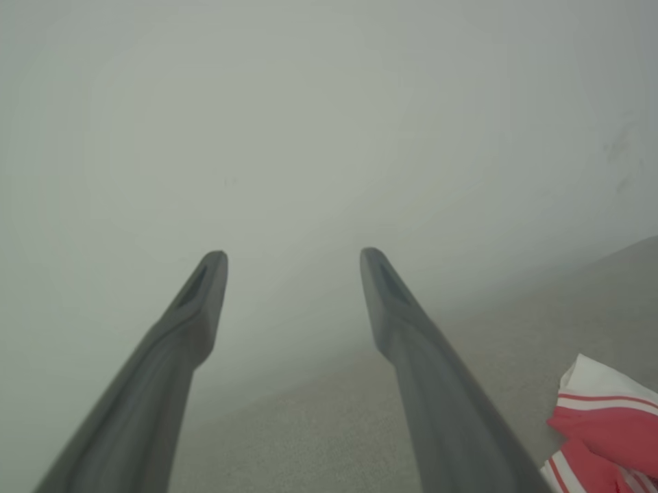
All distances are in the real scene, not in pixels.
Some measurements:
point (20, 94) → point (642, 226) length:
113.3 cm
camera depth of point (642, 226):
72.4 cm
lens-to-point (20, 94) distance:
38.9 cm
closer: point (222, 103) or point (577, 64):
Point (222, 103)
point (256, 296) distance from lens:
55.9 cm
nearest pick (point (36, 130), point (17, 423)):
Point (36, 130)
